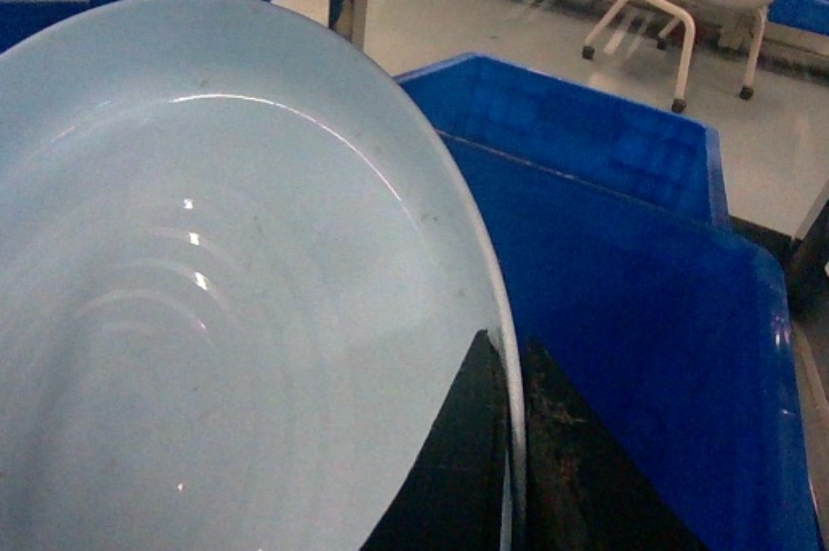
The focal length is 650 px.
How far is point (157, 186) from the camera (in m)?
0.142
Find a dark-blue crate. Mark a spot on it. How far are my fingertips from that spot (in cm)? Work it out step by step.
Where the fingertips would meet: pixel (501, 353), depth: about 10.1 cm
Dark-blue crate: pixel (624, 146), depth: about 83.0 cm
Ahead = object depth - fingertip depth = 83.0 - 10.1 = 72.9 cm
Right of the fingertips: about 22.4 cm
Down from the fingertips: about -10.3 cm
Distance = sqrt(ahead^2 + right^2 + down^2) = sqrt(72.9^2 + 22.4^2 + (-10.3)^2) = 77.0 cm
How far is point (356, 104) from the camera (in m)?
0.116
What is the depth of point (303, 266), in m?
0.125
